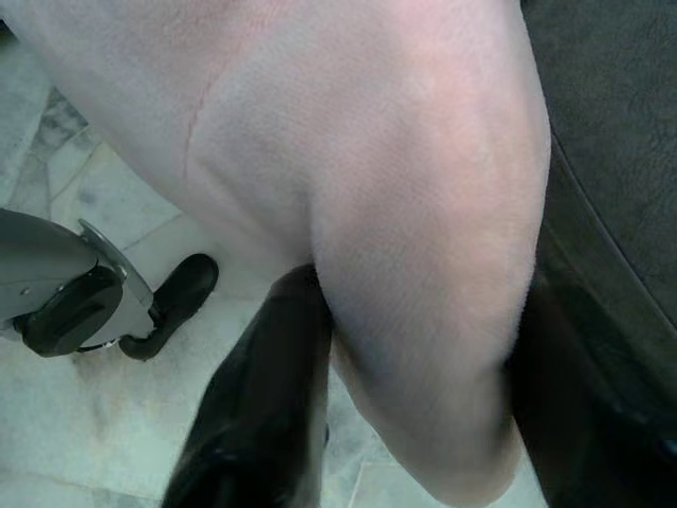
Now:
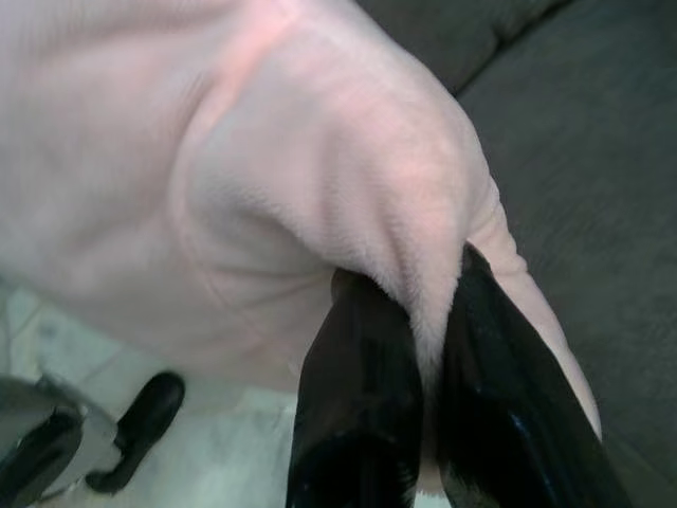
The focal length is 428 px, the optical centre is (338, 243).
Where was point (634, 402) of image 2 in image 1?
out of view
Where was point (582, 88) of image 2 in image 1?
out of view
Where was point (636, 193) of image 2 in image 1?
out of view
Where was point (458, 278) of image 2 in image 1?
moved
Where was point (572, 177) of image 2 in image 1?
out of view
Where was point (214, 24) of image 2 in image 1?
out of view
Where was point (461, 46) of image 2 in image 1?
out of view
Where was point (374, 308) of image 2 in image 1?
on the gripper
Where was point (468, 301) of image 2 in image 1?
on the gripper
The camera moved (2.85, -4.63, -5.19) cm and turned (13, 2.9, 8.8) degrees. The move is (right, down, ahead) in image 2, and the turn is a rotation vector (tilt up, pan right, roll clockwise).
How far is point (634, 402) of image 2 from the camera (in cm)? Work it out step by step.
In image 1: out of view, so can't triangulate
Depth by eye ≈ 28.8 cm
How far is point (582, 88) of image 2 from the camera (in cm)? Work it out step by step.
In image 1: out of view, so can't triangulate
Depth by eye ≈ 31.0 cm
